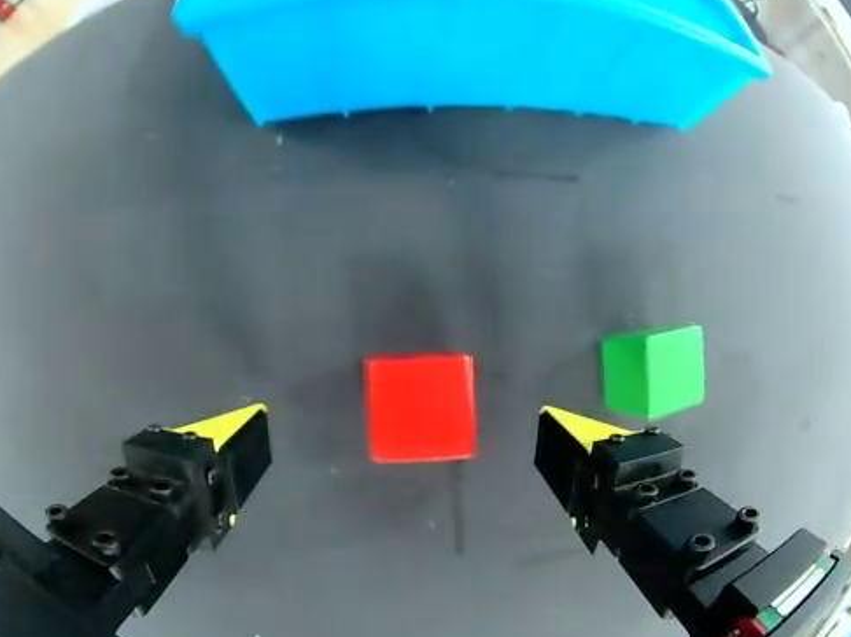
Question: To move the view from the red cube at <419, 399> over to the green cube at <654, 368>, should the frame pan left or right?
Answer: Right

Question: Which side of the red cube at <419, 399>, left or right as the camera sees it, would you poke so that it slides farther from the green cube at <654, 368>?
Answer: Right

